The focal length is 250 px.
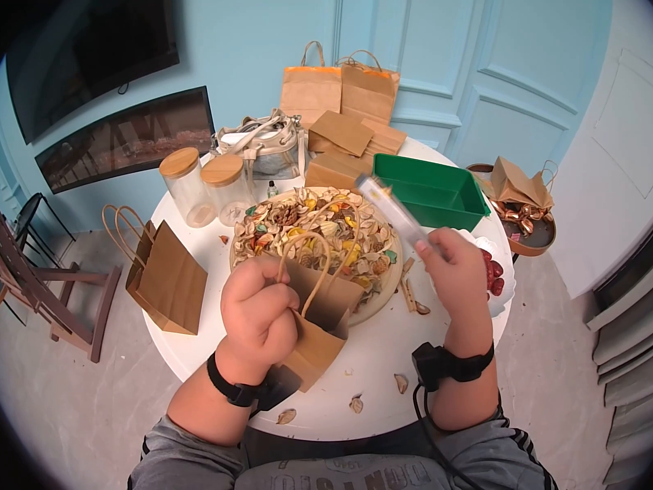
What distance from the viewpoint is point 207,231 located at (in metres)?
0.48

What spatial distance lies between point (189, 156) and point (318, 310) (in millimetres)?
359

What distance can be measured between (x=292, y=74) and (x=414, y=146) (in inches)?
18.57

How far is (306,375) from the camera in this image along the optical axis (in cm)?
27.5

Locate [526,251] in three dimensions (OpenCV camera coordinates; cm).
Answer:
(68.2, 3.1, 66.0)

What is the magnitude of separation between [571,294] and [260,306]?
1.65 meters

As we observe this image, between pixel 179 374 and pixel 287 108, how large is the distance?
0.79 metres

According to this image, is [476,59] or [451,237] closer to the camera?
[451,237]

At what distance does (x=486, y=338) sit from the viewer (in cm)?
23.2

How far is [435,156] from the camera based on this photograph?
67.4cm

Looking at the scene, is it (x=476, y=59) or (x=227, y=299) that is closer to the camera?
(x=227, y=299)

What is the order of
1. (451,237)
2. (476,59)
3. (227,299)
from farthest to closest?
1. (476,59)
2. (451,237)
3. (227,299)

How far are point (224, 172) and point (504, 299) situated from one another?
0.55 meters

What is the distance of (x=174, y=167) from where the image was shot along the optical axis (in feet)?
1.25

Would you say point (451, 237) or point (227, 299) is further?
point (451, 237)

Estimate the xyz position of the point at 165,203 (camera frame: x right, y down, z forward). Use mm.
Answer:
(-415, -100, 541)

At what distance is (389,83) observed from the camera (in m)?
0.58

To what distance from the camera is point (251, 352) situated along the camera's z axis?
0.19m

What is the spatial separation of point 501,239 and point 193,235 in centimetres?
69.0

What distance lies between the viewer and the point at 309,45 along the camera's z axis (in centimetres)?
61.2

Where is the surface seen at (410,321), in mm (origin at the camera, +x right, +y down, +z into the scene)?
(136, 127, 384)

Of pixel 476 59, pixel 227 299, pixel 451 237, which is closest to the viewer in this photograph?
pixel 227 299

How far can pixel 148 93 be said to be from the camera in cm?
60.2
